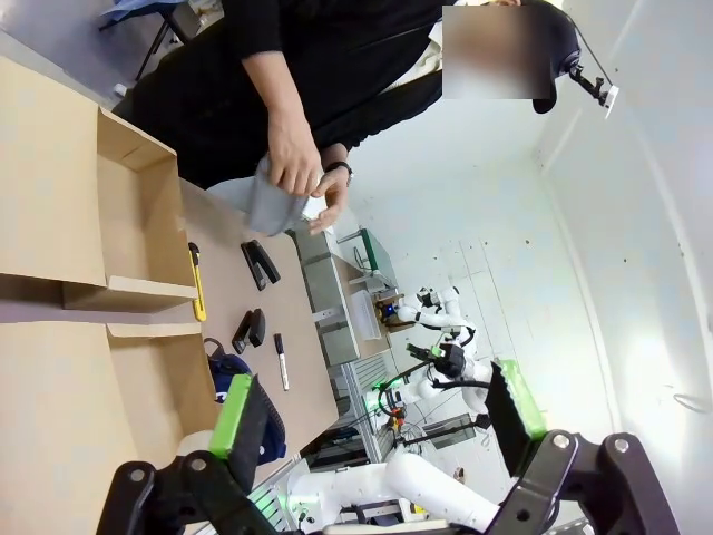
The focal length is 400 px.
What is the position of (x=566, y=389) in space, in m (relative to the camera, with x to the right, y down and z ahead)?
(1.782, 0.984, 3.014)

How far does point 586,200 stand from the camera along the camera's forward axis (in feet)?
9.213

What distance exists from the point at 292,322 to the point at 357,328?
937 mm

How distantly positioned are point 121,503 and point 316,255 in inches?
114.30

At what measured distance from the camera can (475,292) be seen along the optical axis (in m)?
3.272

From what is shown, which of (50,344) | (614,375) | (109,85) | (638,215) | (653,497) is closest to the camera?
(653,497)

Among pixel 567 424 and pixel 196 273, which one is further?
pixel 567 424

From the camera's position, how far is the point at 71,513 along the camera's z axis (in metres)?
0.225

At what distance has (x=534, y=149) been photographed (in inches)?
132.15

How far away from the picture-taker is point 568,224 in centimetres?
322.0

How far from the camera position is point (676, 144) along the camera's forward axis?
162.9cm

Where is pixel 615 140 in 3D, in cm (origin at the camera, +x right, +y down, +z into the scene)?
(173.1, -88.4, 221.1)

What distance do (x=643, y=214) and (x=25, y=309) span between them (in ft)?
9.472

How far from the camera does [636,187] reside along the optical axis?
213.5 cm

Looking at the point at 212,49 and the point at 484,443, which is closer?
the point at 212,49

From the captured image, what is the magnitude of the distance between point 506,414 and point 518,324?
3.351 meters

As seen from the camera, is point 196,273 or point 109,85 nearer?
point 196,273

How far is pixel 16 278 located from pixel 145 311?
226 millimetres

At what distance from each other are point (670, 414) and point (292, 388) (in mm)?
2730

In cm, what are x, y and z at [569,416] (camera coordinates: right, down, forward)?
(181.8, 121.6, 296.5)

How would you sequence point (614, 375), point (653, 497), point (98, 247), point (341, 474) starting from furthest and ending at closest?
point (614, 375)
point (341, 474)
point (98, 247)
point (653, 497)

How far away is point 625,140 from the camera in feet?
6.891

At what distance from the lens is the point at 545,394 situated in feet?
9.970
